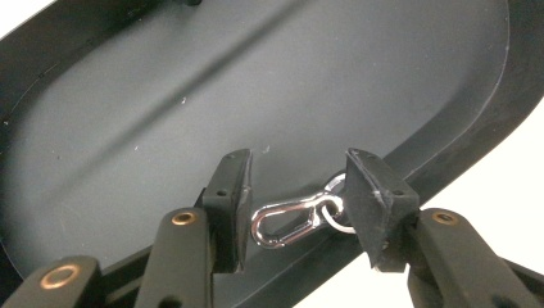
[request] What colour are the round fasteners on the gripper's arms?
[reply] Brass or copper
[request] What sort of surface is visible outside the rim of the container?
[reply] A plain white surface
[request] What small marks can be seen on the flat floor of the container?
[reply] It has a few small pale specks scattered across it.
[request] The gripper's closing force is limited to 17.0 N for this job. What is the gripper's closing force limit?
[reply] 17.0 N
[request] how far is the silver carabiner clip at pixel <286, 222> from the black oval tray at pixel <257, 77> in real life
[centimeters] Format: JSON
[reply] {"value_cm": 7.6}
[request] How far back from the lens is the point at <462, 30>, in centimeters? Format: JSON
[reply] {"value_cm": 15.2}
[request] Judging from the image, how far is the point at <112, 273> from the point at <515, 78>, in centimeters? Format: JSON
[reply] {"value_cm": 19.9}
